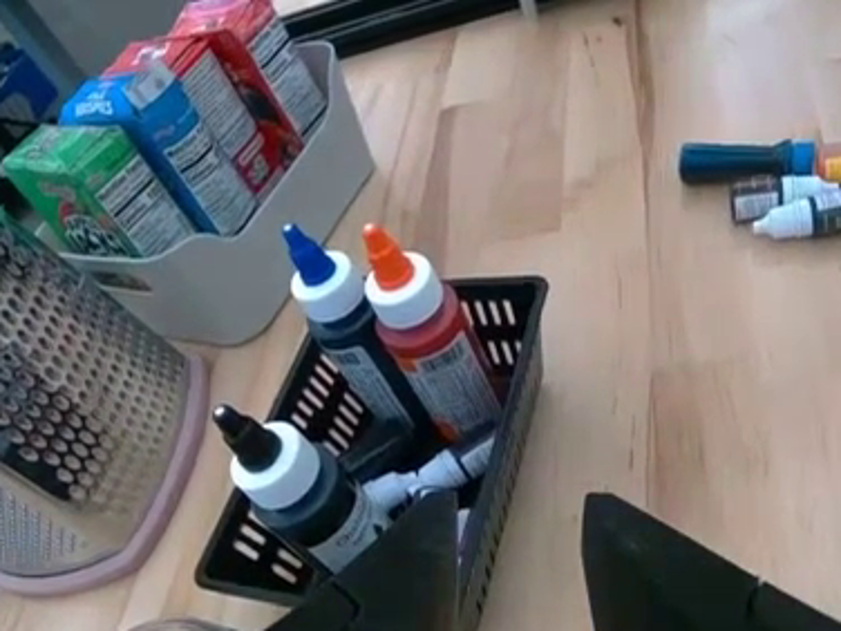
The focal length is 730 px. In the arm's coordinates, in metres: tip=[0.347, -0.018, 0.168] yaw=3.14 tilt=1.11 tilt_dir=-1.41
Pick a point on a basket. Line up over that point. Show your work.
Basket: pixel (508, 421)
Going straight down, the gripper lands: below the image
Error right in the image: about -0.027 m
Error up in the image: about 0.122 m
Image right, in the arm's axes = (cos(yaw), sin(yaw)) = (cos(3.14), sin(3.14)) = (-1.000, 0.002)
Image up, in the arm's axes = (-sin(yaw), cos(yaw)) = (-0.002, -1.000)
Move = error right * image right + error up * image up = -0.027 * (-1.000, 0.002) + 0.122 * (-0.002, -1.000) = (0.027, -0.122) m
New position = tip + move = (0.347, -0.018) + (0.027, -0.122) = (0.374, -0.140) m
Length of the move = sqrt(0.027^2 + (-0.122)^2) = 0.125 m
Lined up before the move (within 0.02 m)? 0.125 >= 0.02, so no
